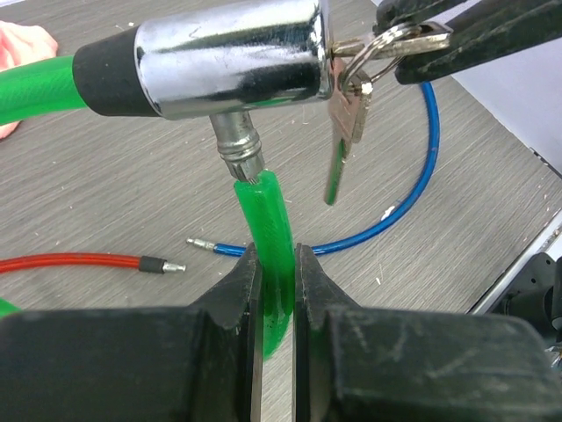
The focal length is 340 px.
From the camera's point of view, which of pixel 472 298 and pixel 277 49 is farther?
pixel 472 298

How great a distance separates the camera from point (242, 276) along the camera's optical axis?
4.12 inches

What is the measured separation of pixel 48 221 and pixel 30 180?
0.189 feet

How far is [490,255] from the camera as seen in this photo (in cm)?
45.1

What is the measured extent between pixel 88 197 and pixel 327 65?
1.307 feet

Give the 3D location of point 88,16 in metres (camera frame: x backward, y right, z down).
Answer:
(-0.495, -0.281, -0.285)

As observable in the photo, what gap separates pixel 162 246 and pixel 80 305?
3.89 inches

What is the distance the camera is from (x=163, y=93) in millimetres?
71

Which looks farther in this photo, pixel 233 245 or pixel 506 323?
pixel 233 245

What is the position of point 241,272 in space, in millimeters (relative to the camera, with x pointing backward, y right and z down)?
(-107, -12, 19)

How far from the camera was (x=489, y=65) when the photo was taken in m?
0.564

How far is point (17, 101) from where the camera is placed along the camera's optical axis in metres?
0.083

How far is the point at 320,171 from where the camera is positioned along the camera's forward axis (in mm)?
457

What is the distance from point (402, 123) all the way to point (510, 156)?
0.179 metres

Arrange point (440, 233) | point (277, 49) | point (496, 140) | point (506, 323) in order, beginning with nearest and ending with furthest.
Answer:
point (506, 323) → point (277, 49) → point (440, 233) → point (496, 140)

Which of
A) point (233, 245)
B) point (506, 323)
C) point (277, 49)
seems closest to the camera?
point (506, 323)

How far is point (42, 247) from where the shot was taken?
36.2 cm

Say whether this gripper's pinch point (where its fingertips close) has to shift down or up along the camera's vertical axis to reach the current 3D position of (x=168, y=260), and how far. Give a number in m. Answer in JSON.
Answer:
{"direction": "down", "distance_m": 0.036}

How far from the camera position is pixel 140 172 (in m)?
0.414

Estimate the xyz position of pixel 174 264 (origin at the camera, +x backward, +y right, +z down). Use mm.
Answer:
(-368, -114, 55)

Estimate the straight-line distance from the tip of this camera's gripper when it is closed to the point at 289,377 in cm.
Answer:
25.5

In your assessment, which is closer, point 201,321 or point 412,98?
point 201,321

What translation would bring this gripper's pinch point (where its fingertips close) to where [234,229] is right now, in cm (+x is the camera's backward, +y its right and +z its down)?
(-25.7, -5.3, 0.3)

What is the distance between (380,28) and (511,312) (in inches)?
17.34

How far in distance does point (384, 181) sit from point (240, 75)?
16.85 inches

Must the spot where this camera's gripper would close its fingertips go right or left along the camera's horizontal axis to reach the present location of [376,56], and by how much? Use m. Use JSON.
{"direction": "right", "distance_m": 0.022}

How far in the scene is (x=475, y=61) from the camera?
0.067m
